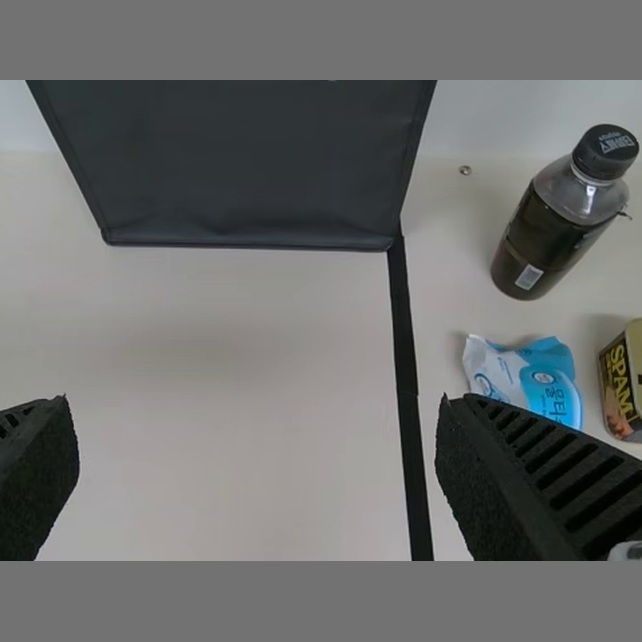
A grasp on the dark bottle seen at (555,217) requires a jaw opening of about 72 millimetres.
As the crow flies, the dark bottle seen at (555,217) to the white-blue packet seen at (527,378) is 130 millimetres.
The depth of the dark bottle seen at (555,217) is 414 millimetres.
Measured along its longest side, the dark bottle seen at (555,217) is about 167 millimetres.
